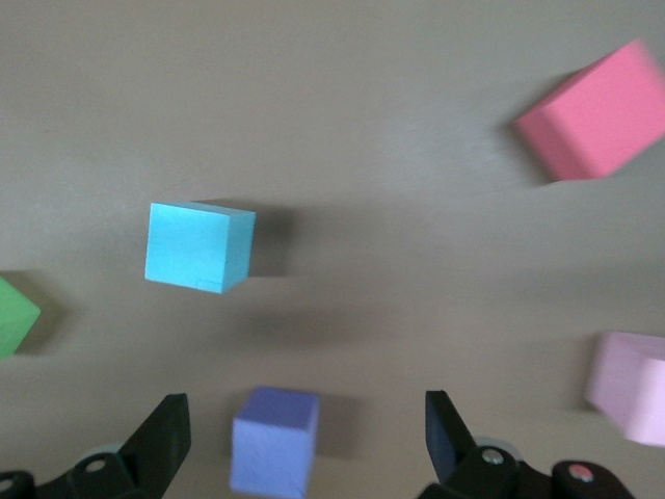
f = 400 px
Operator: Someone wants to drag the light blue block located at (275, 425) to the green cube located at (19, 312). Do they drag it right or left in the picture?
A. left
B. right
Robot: A
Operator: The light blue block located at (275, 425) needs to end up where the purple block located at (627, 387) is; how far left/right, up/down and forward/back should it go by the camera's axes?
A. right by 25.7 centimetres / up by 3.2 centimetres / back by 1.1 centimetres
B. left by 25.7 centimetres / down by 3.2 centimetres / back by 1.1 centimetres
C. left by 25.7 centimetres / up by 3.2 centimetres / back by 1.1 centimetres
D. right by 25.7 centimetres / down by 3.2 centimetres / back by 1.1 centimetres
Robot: A
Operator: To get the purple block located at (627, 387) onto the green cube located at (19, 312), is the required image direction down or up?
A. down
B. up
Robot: B
